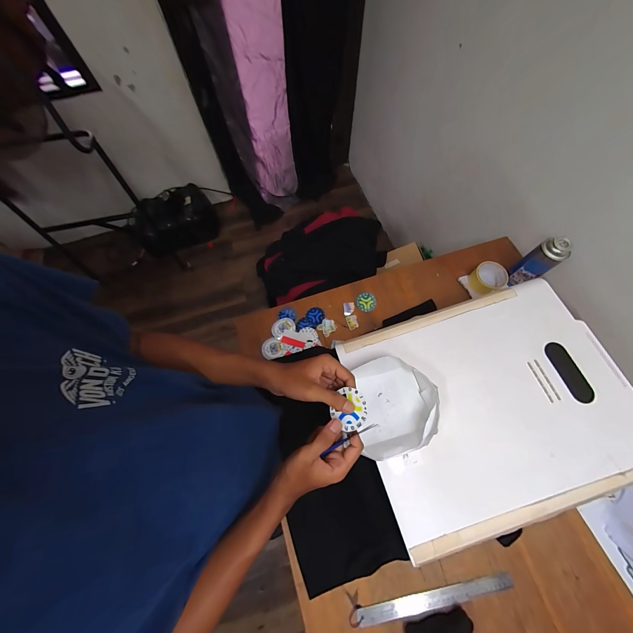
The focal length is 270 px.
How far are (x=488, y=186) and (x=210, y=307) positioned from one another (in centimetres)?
182.5

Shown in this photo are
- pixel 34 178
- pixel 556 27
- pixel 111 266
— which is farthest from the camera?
pixel 111 266

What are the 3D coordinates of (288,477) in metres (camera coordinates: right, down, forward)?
(-0.037, 0.212, 0.353)

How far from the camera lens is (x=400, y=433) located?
0.501 metres

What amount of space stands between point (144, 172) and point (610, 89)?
7.488 ft

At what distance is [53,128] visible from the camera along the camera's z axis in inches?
43.33

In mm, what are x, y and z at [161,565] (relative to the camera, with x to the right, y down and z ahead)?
(-149, 240, 258)

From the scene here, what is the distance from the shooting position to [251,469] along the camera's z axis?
0.411 metres

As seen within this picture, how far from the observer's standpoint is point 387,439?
0.497 m

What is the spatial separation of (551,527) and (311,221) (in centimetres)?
109.7

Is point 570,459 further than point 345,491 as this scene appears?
No

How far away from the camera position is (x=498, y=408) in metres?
0.522

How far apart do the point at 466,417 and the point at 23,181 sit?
2186 millimetres

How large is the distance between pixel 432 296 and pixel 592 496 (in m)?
0.503

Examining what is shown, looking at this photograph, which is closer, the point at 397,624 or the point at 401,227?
the point at 397,624

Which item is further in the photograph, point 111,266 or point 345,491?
point 111,266

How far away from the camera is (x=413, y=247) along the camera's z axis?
1.282 m

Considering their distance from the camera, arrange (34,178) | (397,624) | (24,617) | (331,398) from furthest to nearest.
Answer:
(34,178) > (397,624) > (331,398) > (24,617)

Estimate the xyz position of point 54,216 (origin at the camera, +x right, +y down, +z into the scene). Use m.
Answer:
(-1.498, -0.572, 1.533)

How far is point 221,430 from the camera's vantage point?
1.213 feet

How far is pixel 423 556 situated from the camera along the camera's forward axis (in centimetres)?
44.6

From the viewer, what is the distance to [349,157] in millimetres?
2191

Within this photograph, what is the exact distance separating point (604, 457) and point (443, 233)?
5.250 ft
